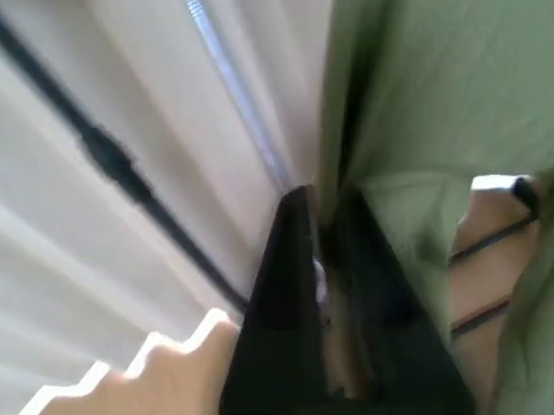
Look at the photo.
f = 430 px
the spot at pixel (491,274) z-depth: 107.2 cm
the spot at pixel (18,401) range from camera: 107.0 cm
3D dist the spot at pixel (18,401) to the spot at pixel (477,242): 126.4 cm
